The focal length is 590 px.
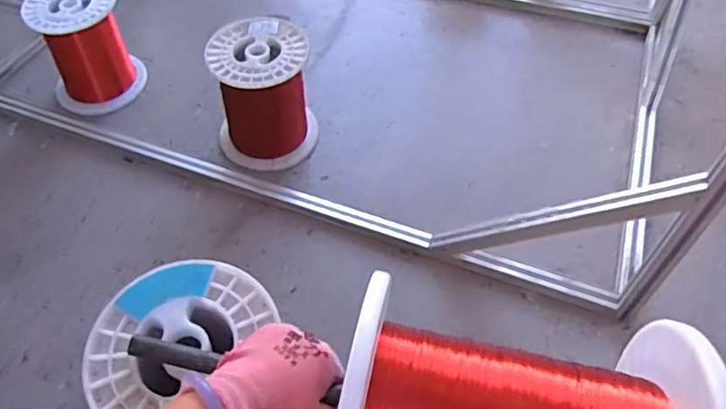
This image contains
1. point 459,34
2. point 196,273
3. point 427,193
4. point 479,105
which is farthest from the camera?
point 459,34

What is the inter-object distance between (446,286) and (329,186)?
315mm

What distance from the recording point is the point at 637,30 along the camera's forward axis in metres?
1.440

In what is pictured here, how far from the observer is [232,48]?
1.084m

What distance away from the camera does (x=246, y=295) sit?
548mm

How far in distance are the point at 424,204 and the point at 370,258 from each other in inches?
8.12

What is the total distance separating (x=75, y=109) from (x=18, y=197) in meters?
0.292

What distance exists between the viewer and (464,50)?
1.471 m

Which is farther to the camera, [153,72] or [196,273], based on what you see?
[153,72]

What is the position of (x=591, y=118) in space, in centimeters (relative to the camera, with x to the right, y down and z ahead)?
(48.2, -18.7, 129.9)

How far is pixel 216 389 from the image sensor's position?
1.362 ft

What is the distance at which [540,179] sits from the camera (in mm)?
1209

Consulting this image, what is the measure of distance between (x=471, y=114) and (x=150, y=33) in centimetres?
82.7

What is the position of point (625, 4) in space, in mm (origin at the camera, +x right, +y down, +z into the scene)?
(644, -498, 1498)

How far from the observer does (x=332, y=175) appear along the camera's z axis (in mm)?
1201

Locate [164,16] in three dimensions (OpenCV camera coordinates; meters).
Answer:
(-0.525, -0.496, 1.476)

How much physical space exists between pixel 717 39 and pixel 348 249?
1.200m

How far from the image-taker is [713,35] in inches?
63.30

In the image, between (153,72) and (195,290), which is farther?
(153,72)

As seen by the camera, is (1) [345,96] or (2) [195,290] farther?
(1) [345,96]

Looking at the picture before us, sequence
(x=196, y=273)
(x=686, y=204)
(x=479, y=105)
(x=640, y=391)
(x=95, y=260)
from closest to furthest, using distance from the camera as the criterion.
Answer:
1. (x=640, y=391)
2. (x=196, y=273)
3. (x=686, y=204)
4. (x=95, y=260)
5. (x=479, y=105)

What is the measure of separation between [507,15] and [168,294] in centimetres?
126.8

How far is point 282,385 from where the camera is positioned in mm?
444
